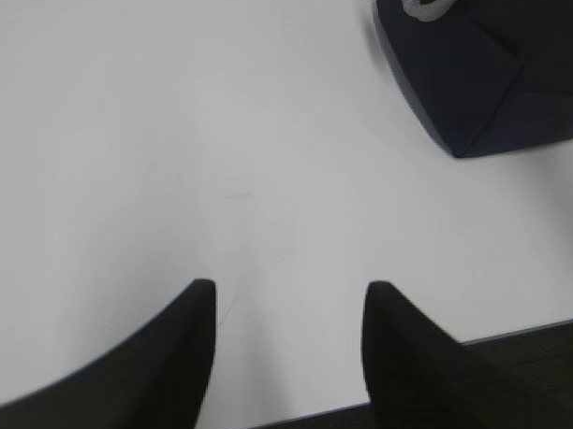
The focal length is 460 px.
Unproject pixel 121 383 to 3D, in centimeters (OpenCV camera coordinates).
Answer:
(-2.4, 2.5, 6.9)

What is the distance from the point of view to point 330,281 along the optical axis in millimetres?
369

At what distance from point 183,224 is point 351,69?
24.6 cm

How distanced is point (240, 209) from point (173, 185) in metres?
0.067

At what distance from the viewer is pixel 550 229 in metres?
0.389

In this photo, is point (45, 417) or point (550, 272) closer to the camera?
point (45, 417)

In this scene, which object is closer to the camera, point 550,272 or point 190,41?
point 550,272

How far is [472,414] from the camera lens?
2.51 inches

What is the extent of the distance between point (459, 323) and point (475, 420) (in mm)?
313

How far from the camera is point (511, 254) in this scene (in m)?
0.378

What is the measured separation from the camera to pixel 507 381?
0.247ft

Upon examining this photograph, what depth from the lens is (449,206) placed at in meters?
0.402

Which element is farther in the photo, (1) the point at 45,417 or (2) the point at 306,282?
(2) the point at 306,282

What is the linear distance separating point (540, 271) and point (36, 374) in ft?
1.277

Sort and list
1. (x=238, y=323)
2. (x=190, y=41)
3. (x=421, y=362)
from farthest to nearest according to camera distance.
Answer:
(x=190, y=41) → (x=238, y=323) → (x=421, y=362)

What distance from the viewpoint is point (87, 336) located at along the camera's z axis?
0.351 meters

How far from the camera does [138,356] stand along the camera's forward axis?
0.258 ft

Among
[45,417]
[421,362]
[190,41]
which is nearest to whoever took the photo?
[45,417]

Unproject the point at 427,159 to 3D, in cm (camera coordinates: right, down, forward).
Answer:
(13.1, -5.1, 42.9)

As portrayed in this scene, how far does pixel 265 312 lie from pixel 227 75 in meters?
0.265

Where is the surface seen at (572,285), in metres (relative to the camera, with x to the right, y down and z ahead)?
(0.222, 0.055, 0.364)

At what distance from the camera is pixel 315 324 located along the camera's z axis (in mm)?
352

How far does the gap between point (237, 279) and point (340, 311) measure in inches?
3.35
